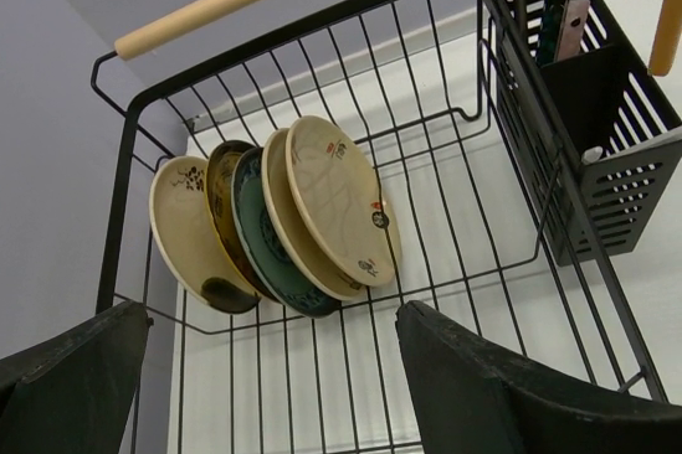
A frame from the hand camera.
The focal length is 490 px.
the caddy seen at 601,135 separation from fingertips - 28.0 centimetres
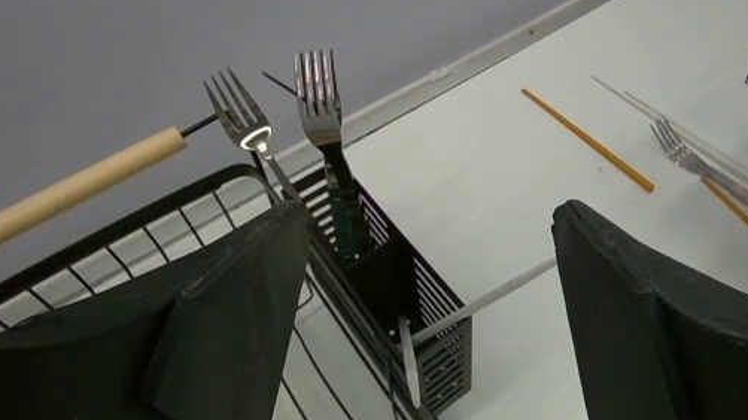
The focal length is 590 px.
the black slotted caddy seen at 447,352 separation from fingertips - 22.2 centimetres
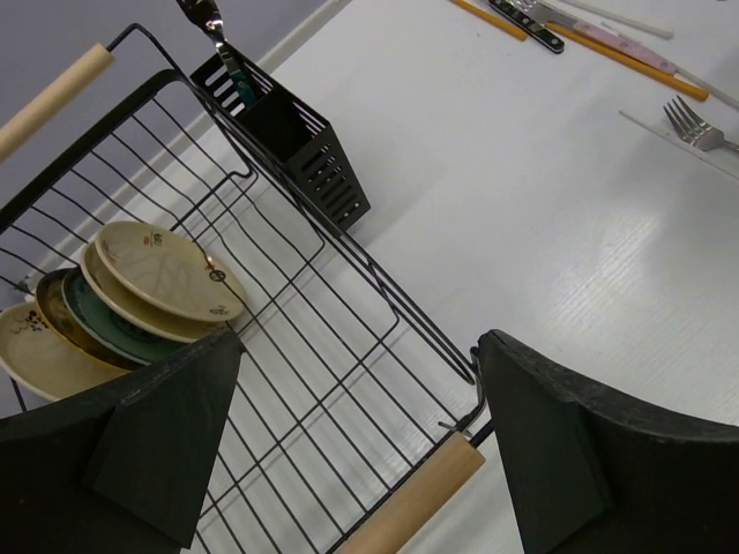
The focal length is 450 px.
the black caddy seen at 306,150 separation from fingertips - 21.6 centimetres
